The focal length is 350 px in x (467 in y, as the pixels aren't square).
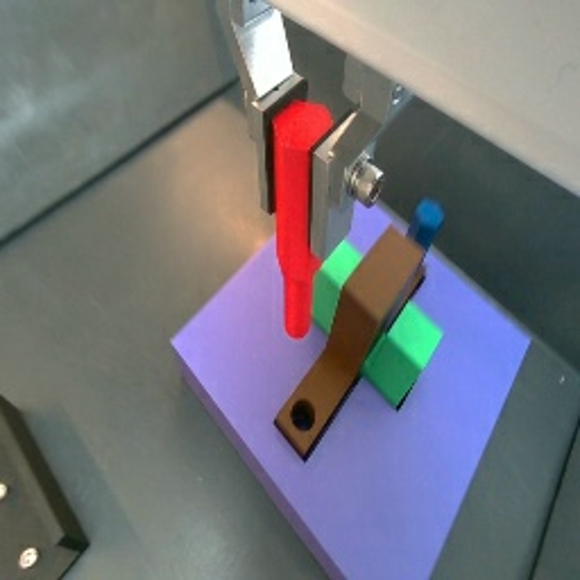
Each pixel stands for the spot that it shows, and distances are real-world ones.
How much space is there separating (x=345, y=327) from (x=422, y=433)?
0.309 ft

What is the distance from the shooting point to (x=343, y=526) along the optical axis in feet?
0.805

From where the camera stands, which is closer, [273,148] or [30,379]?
[273,148]

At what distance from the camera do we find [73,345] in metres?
0.344

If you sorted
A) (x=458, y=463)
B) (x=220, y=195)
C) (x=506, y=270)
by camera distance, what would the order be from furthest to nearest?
(x=220, y=195) → (x=506, y=270) → (x=458, y=463)

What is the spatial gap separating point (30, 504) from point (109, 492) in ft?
0.192

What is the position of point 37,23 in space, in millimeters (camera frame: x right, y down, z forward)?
(-277, -224, 394)

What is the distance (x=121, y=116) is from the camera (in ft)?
1.463

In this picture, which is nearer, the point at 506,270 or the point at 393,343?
the point at 393,343

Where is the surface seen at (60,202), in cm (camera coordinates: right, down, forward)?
(-26.6, -7.8, 41.6)

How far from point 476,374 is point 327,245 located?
8.95 inches

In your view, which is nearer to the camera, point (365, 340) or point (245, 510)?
point (365, 340)

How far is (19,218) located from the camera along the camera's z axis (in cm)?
39.2

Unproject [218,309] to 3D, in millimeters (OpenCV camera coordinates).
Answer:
(-57, 13, 311)

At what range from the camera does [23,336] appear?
1.130 feet

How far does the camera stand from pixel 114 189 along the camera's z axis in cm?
43.3

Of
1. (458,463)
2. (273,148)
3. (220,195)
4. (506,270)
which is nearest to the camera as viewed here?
(273,148)

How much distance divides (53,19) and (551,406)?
2.051ft

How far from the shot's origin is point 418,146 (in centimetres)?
39.9

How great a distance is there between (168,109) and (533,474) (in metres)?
0.521

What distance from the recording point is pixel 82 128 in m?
0.423

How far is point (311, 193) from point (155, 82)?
0.419m

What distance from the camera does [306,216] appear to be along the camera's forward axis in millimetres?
143
